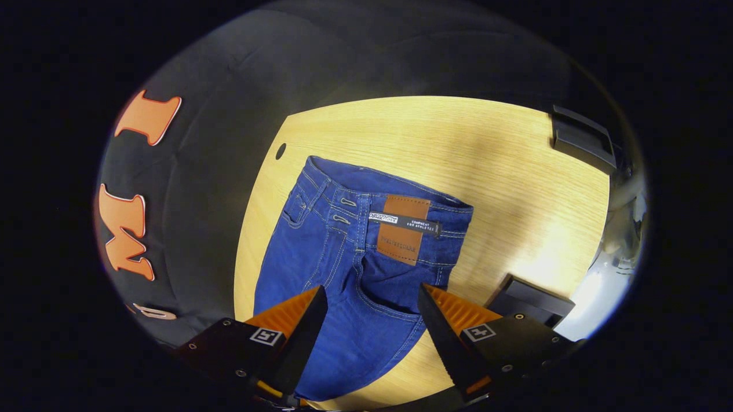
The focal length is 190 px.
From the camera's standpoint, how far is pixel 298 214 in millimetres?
300

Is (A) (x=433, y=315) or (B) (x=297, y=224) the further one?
(B) (x=297, y=224)

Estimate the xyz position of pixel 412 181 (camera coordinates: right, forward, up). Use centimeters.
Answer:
(5.0, 19.3, 3.0)

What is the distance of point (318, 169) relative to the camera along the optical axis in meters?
0.295

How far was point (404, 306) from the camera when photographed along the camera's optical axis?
0.154m

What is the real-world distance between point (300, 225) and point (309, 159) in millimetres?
135

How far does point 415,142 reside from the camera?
203mm

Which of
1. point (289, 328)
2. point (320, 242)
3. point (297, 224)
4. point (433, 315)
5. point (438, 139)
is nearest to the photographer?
point (289, 328)

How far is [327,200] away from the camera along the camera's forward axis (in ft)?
0.840

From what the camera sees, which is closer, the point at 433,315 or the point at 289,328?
the point at 289,328

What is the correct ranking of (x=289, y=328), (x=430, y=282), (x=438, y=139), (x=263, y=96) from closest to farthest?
1. (x=289, y=328)
2. (x=430, y=282)
3. (x=438, y=139)
4. (x=263, y=96)

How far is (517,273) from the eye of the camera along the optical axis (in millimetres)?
108

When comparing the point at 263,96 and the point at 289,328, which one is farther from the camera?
the point at 263,96

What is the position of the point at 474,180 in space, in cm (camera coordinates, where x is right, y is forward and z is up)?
(10.2, 15.3, 2.8)

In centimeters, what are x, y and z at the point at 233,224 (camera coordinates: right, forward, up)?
(-47.9, 54.3, -7.1)

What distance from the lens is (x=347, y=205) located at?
22.4 centimetres

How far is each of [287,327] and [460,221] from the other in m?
0.156

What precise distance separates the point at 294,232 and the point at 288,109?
512 mm

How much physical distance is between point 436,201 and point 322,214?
0.516 feet

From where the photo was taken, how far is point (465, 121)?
0.555 ft

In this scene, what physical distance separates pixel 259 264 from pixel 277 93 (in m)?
0.577

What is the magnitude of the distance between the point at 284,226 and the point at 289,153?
0.720 ft

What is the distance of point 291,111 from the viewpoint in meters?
0.537
